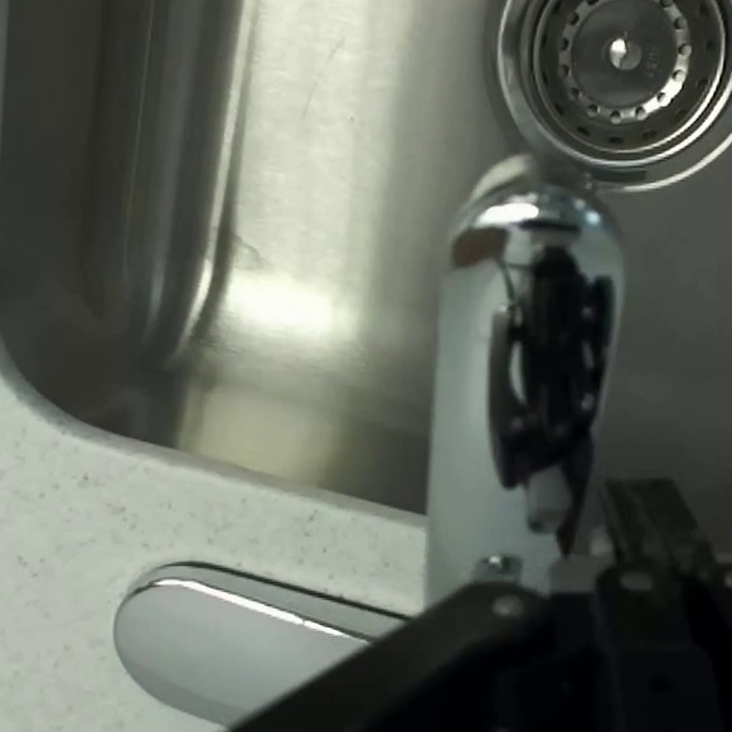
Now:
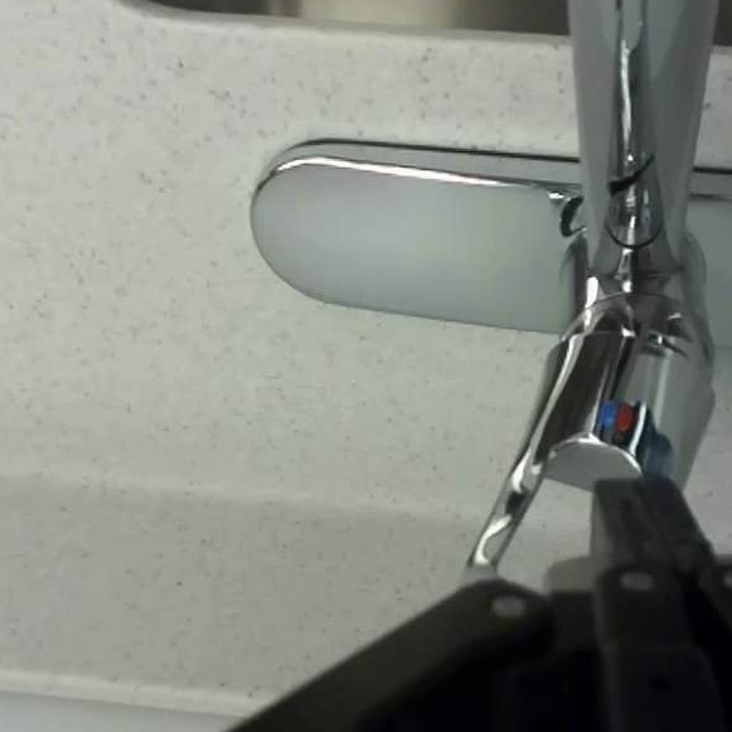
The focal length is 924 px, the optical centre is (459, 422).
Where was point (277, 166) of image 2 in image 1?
[155, 580]
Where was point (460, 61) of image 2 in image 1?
[341, 526]
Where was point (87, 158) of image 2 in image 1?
out of view
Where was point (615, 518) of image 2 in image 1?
on the gripper
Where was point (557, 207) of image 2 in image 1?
hidden
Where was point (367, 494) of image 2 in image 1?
out of view
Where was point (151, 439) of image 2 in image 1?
out of view
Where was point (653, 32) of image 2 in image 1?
hidden
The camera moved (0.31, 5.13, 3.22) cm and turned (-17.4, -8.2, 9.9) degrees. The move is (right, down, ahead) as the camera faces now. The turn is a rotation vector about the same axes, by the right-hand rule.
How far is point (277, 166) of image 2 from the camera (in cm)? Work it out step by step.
Same point in image 1: (155, 580)
Lens distortion: small
Corrected for the turn = (155, 580) rotated by (17.4, 8.2, -9.9) degrees = (305, 334)
Disparity in y = 334 - 166 = 168 px
Pixels from centre = 334 - 422 = -88 px
Depth = (focal length * move down - pixels from centre * move ahead) / disparity = (924 * 5.13 - (-88) * 3.22) / 168 = (4740.12 - (-283.36)) / 168 = 5023.48 / 168 = 29.9 cm
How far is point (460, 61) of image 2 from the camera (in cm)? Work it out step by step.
Same point in image 1: (341, 526)
Lens distortion: small
Corrected for the turn = (341, 526) rotated by (17.4, 8.2, -9.9) degrees = (469, 251)
Disparity in y = 251 - 61 = 190 px
Pixels from centre = 251 - 422 = -171 px
Depth = (focal length * move down - pixels from centre * move ahead) / disparity = (924 * 5.13 - (-171) * 3.22) / 190 = (4740.12 - (-550.62)) / 190 = 5290.74 / 190 = 27.8 cm
